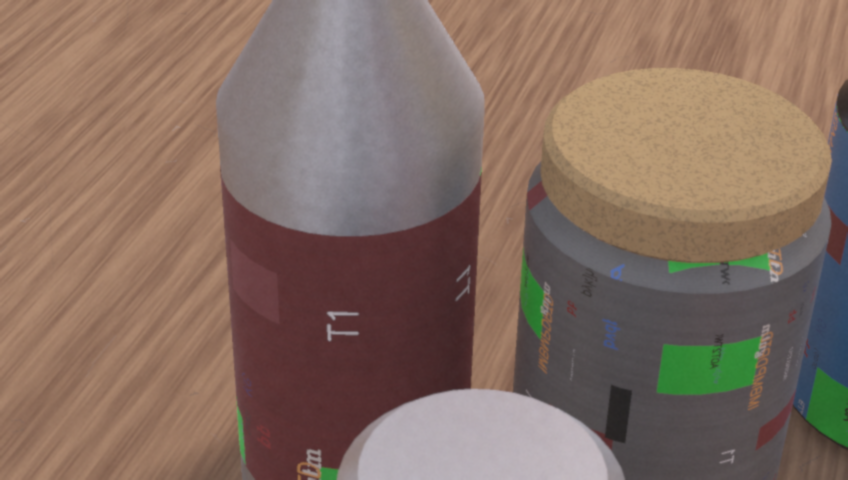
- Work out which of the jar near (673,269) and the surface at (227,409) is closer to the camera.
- The jar near (673,269).
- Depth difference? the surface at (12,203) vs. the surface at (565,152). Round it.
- 21cm.
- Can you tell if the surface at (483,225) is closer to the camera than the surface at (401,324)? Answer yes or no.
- No.
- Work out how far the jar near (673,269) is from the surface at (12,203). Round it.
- 31cm.
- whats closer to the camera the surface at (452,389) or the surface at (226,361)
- The surface at (452,389).
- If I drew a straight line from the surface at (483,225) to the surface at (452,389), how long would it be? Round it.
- 16cm.
